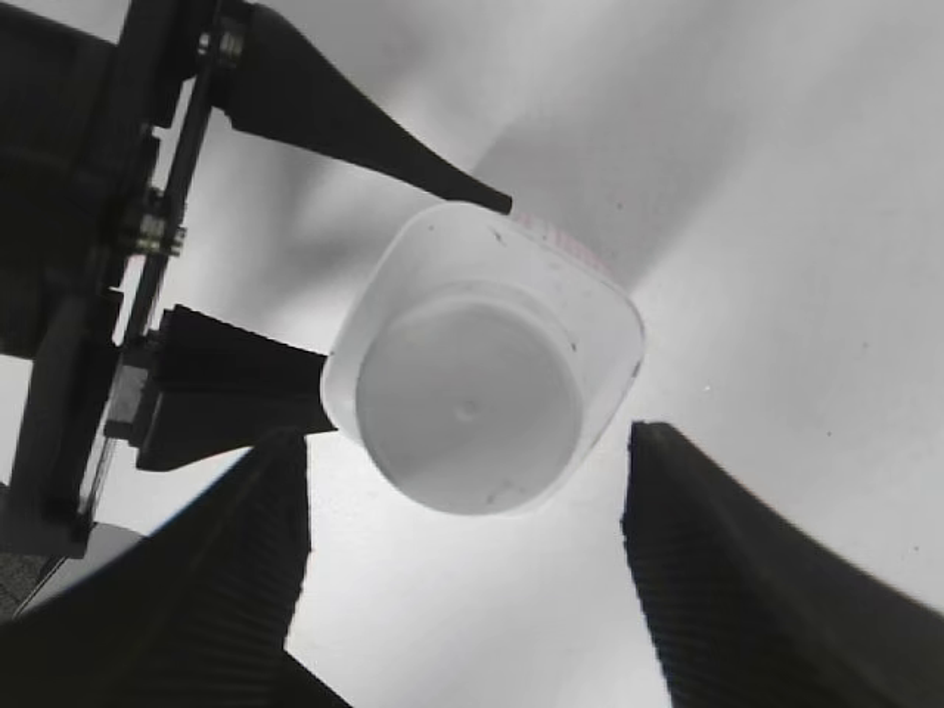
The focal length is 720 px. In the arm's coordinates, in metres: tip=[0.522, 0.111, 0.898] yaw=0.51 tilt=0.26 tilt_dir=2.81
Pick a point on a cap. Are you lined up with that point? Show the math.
Cap: at (469, 403)
Going straight down, the gripper lands at: (469, 476)
Offset right in the picture ≈ 0.001 m
Offset up in the picture ≈ 0.013 m
Picture right, in the arm's axes = (cos(yaw), sin(yaw)) = (cos(0.51), sin(0.51)) = (0.873, 0.488)
Picture up, in the arm's axes = (-sin(yaw), cos(yaw)) = (-0.488, 0.873)
Move = offset right * picture right + offset up * picture up = 0.001 * (0.873, 0.488) + 0.013 * (-0.488, 0.873) = (-0.005, 0.012) m
New position = tip + move = (0.522, 0.111) + (-0.005, 0.012) = (0.517, 0.123) m
Distance to move = sqrt((-0.005)^2 + 0.012^2) = 0.013 m
Lined up (within 0.02 m)? 0.013 < 0.02, so yes
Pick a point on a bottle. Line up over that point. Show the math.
Bottle: at (590, 316)
Going straight down, the gripper lands at: (469, 476)
Offset right in the picture ≈ 0.020 m
Offset up in the picture ≈ 0.022 m
Picture right, in the arm's axes = (cos(yaw), sin(yaw)) = (cos(0.51), sin(0.51)) = (0.873, 0.488)
Picture up, in the arm's axes = (-sin(yaw), cos(yaw)) = (-0.488, 0.873)
Move = offset right * picture right + offset up * picture up = 0.020 * (0.873, 0.488) + 0.022 * (-0.488, 0.873) = (0.007, 0.029) m
New position = tip + move = (0.522, 0.111) + (0.007, 0.029) = (0.529, 0.140) m
Distance to move = sqrt(0.007^2 + 0.029^2) = 0.030 m
Already lined up (within 0.02 m)? 0.030 >= 0.02, so no
